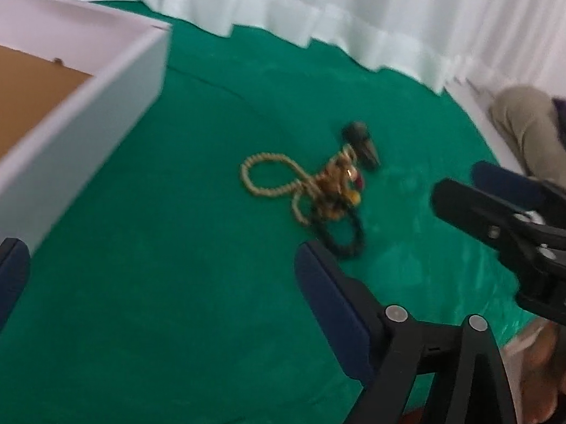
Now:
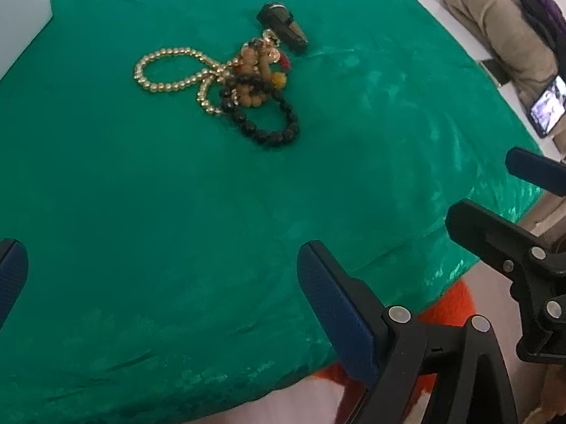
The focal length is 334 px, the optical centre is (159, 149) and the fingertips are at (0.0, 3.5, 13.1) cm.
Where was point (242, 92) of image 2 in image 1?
[327, 206]
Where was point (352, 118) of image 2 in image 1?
[406, 237]
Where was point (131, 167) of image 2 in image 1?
[235, 263]
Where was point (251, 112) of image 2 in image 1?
[331, 226]
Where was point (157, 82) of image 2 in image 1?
[258, 185]
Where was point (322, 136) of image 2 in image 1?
[381, 252]
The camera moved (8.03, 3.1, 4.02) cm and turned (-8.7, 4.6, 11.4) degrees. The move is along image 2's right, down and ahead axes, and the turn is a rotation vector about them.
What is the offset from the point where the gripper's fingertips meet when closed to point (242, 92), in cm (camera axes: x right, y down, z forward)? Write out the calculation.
In image 1: (327, 206)
Lens distortion: too large to triangulate
Depth ~ 29.8 cm
Right of the camera ~ 7.7 cm
Down from the camera ~ -5.3 cm
From the fingertips = (right, down, depth) - fingertips = (7.7, -5.3, 29.8) - (0.0, 3.5, 13.1) = (7.7, -8.8, 16.7) cm
Between the fingers? no
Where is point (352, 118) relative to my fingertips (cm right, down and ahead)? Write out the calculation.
In image 1: (406, 237)
Lens distortion: too large to triangulate
Depth ~ 29.9 cm
Right of the camera ~ 19.7 cm
Down from the camera ~ -3.2 cm
From the fingertips = (right, down, depth) - fingertips = (19.7, -3.2, 29.9) - (0.0, 3.5, 13.1) = (19.7, -6.7, 16.8) cm
Between the fingers? no
